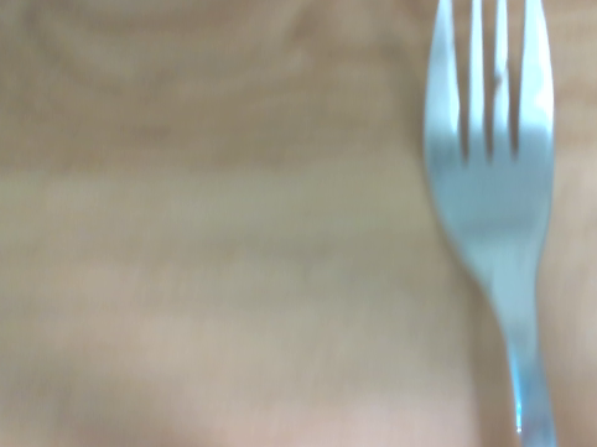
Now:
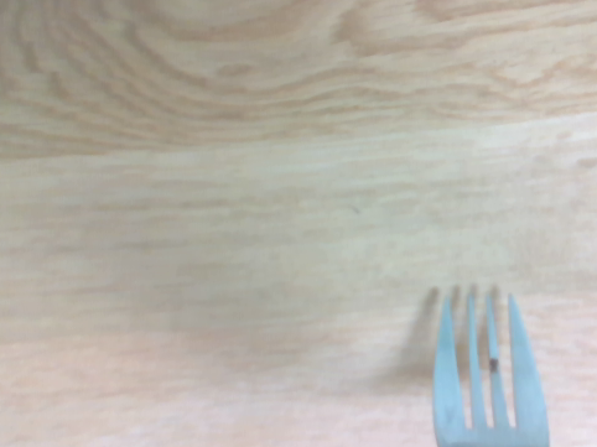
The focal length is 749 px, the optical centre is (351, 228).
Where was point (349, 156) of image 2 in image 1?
[304, 187]
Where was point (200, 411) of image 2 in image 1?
out of view
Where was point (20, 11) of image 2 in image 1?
out of view
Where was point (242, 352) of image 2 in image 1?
[156, 432]
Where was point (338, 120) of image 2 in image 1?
[292, 141]
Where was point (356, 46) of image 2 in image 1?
[317, 48]
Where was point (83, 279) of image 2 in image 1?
out of view
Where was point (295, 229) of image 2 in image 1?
[231, 277]
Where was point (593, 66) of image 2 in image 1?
out of view
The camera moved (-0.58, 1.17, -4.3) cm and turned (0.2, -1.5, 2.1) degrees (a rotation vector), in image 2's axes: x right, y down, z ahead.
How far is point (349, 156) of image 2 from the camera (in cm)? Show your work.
Same point in image 1: (304, 187)
Lens distortion: small
Without the rotation = (304, 187) rotated by (-0.2, 1.5, -2.1) degrees = (322, 191)
Parallax in y = 191 - 156 = 35 px
Pixels from centre = 191 - 228 = -37 px
Depth = (focal length × move down - pixels from centre × move ahead) / parallax = (749 × 1.17 - (-37) × (-4.3)) / 35 = (876.33 - 159.1) / 35 = 717.23 / 35 = 20.5 cm
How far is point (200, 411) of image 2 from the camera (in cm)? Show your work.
Same point in image 1: out of view, so can't triangulate
Depth ≈ 20.3 cm
